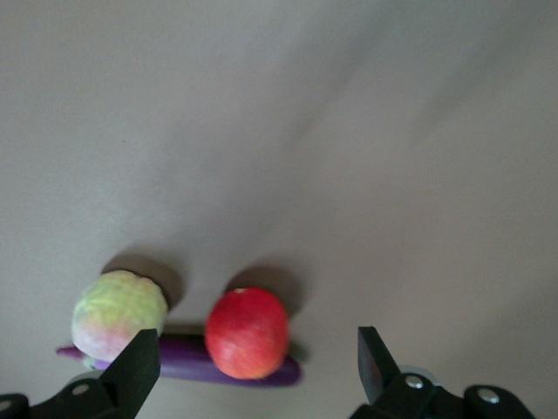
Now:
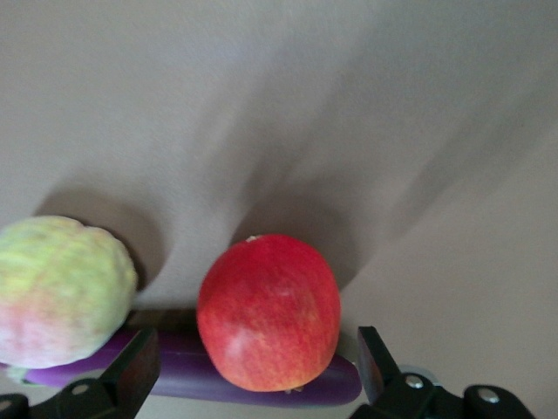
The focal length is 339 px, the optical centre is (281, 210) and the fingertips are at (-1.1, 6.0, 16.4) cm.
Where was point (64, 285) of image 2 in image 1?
[134, 317]
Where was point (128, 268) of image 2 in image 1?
[164, 303]
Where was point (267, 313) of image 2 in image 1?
[245, 337]
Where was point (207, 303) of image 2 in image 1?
[211, 330]
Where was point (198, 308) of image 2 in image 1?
[205, 330]
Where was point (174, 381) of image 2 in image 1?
[188, 371]
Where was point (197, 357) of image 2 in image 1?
[203, 357]
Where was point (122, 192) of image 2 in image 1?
[161, 257]
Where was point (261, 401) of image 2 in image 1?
[242, 383]
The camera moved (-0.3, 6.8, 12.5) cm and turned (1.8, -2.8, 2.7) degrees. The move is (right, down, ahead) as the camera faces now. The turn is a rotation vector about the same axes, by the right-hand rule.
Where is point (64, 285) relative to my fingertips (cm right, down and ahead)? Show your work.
Match in image 1: (134, 317)
Lens distortion: small
Without the rotation = (134, 317) rotated by (-1.8, 2.8, -2.7) degrees = (157, 333)
Parallax in x = 157 - 64 = 93 px
Pixels from centre = 157 - 281 = -124 px
Depth = (focal length * move right - pixels from centre * move ahead) / parallax = (339 * (-0.3) - (-124) * 12.5) / 93 = (-101.7 - (-1550)) / 93 = 1448.3 / 93 = 15.6 cm
Right of the camera = (x - centre x) * depth / focal length = (64 - 281) * 15.6 / 339 = -10.0 cm
Down from the camera = (y - centre y) * depth / focal length = (285 - 210) * 15.6 / 339 = 3.5 cm
From the fingertips = (right, down, depth) - fingertips = (-10.0, 3.5, 15.6) - (-1.1, 6.0, 16.4) = (-8.9, -2.5, -0.8) cm
Between the fingers? no
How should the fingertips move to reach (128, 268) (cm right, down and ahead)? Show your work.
Match in image 1: (164, 303)
Lens distortion: small
Without the rotation = (164, 303) rotated by (-1.8, 2.8, -2.7) degrees = (186, 318)
Parallax in x = 186 - 128 = 58 px
Pixels from centre = 186 - 281 = -95 px
Depth = (focal length * move right - pixels from centre * move ahead) / parallax = (339 * (-0.3) - (-95) * 12.5) / 58 = (-101.7 - (-1187.5)) / 58 = 1085.8 / 58 = 18.7 cm
Right of the camera = (x - centre x) * depth / focal length = (128 - 281) * 18.7 / 339 = -8.4 cm
Down from the camera = (y - centre y) * depth / focal length = (268 - 210) * 18.7 / 339 = 3.2 cm
From the fingertips = (right, down, depth) - fingertips = (-8.4, 3.2, 18.7) - (-1.1, 6.0, 16.4) = (-7.3, -2.8, 2.3) cm
Between the fingers? no
